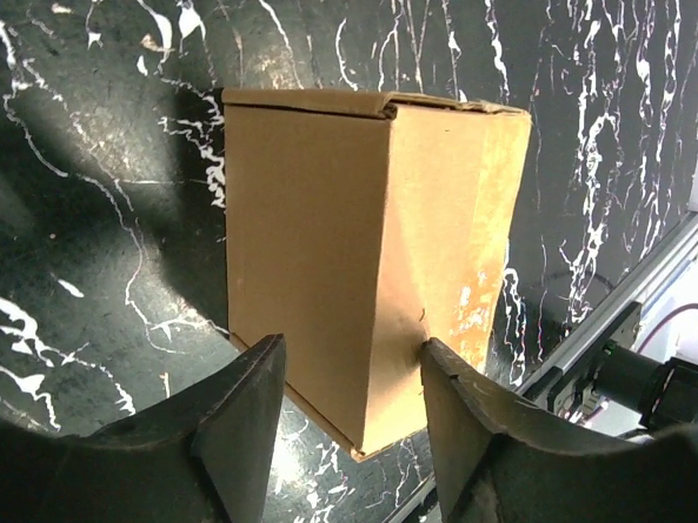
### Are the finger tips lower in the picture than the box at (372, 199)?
Yes.

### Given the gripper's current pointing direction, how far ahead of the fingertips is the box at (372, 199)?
14 mm.

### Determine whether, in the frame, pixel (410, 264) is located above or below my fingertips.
Above.

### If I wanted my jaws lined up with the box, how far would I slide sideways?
Right: 6 mm.

